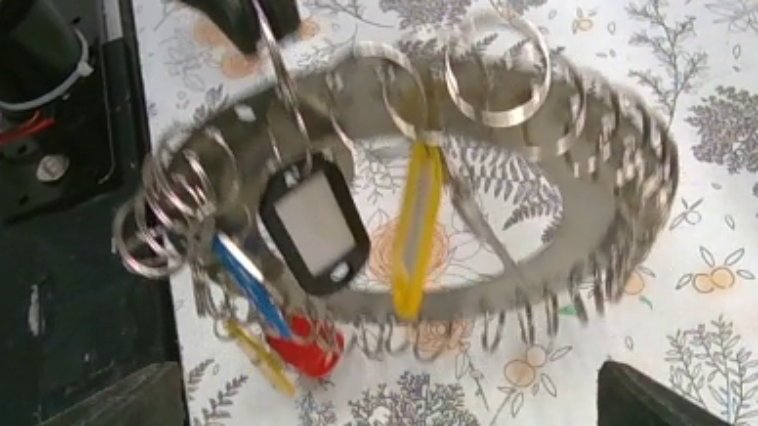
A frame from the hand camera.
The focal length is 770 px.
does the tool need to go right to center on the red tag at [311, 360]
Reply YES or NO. NO.
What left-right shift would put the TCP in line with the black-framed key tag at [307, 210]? 0.018 metres left.
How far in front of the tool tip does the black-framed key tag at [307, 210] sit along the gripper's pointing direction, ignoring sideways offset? Approximately 0.041 metres.
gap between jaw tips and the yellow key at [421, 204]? Approximately 0.045 metres.
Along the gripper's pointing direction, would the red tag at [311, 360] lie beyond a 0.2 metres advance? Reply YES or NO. NO.
